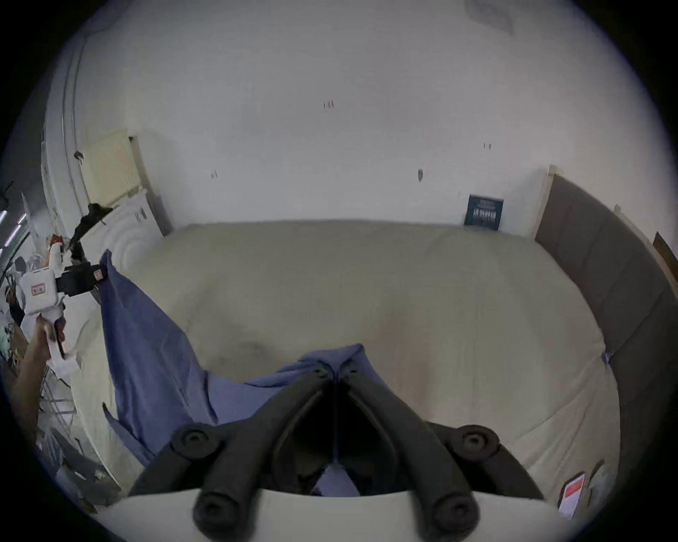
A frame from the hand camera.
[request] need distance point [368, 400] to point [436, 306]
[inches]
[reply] Around 16.0in, point to point.
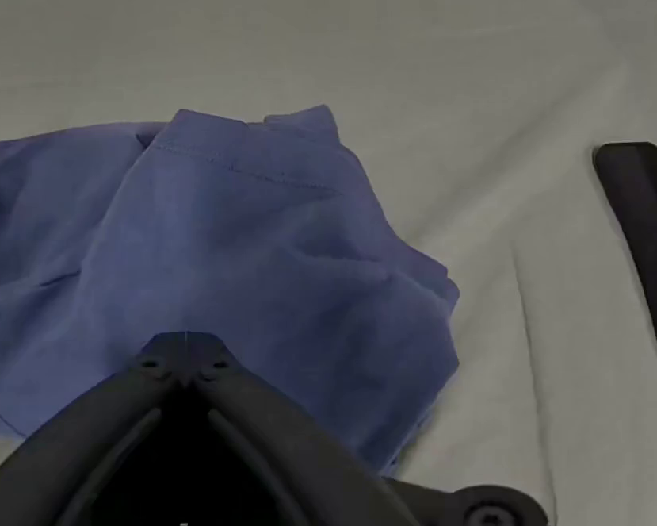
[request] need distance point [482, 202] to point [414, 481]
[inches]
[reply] Around 5.5in, point to point.
